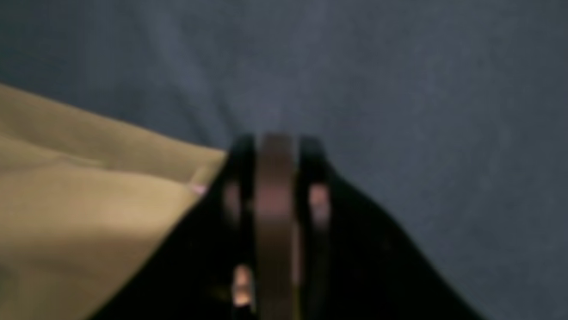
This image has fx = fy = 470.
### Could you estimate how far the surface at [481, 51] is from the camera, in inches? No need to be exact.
Maybe 4 in.

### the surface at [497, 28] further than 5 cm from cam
Yes

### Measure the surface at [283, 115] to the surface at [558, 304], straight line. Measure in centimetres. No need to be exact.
Roughly 7 cm.

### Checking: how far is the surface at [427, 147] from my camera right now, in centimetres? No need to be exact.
The surface at [427, 147] sits about 10 cm away.

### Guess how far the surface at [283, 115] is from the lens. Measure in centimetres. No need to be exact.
Its depth is about 12 cm.

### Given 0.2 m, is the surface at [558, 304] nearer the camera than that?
Yes

